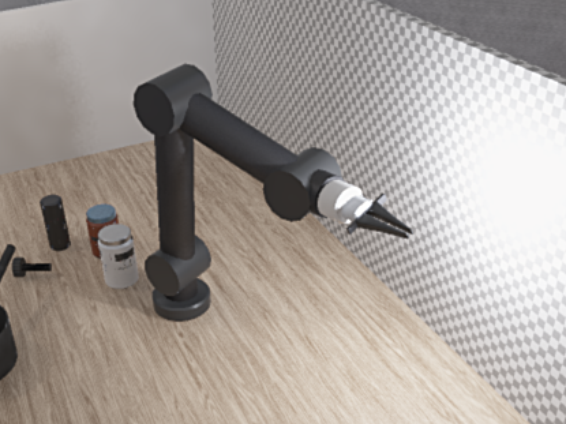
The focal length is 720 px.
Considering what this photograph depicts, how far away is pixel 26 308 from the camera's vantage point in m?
1.512

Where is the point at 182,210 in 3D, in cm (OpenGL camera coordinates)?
(-19.0, 0.3, -136.4)

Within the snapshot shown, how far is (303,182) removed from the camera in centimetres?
121.6

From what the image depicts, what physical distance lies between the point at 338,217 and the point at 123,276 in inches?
22.80

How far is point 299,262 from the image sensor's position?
1664 mm

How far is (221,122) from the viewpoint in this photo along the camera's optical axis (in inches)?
49.00

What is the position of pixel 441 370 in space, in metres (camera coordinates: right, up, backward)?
(0.289, -0.292, -1.358)

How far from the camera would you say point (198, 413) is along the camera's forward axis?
1251 millimetres

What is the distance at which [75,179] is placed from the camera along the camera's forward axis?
6.681 ft

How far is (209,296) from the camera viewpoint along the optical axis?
1502 mm

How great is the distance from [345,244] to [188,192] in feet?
1.629

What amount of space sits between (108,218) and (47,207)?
0.507 ft

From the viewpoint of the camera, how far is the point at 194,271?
144.7cm

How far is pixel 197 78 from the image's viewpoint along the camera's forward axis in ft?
4.155

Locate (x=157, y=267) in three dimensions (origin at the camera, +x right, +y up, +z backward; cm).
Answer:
(-25.1, -11.1, -143.2)

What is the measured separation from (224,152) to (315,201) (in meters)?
0.181
